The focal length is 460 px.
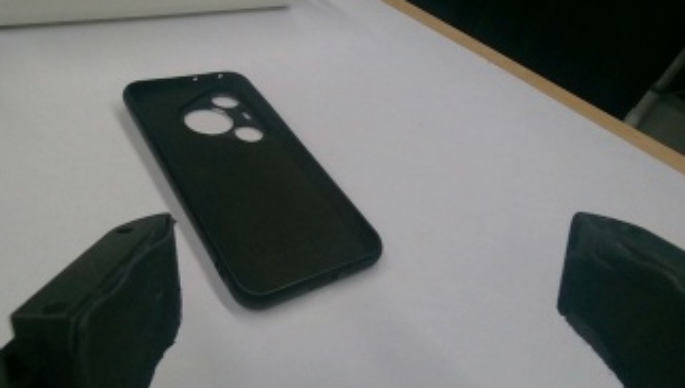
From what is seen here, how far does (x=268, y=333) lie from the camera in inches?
7.17

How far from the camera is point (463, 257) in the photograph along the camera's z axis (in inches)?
9.61

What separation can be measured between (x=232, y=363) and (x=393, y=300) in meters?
0.078

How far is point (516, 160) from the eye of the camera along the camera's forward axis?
336 millimetres

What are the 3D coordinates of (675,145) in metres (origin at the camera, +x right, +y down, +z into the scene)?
(1.074, -0.157, 1.518)

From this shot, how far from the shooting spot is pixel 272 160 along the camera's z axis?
262 millimetres

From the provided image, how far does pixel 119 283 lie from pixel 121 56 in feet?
0.940

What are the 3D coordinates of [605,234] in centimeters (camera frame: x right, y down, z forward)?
(4.7, 0.7, 8.4)

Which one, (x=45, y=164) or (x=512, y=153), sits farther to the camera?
(x=512, y=153)

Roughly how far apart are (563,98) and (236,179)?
400 mm

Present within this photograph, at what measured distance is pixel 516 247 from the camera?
0.262 m

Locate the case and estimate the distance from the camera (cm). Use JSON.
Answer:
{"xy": [251, 191], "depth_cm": 24.0}

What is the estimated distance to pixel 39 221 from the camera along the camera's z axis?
19.4 cm

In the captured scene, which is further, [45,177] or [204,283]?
[45,177]

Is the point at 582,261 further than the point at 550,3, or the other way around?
the point at 550,3

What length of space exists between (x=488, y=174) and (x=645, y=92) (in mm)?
1651

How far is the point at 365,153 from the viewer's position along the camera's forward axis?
293 mm

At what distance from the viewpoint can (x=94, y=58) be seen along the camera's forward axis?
298mm
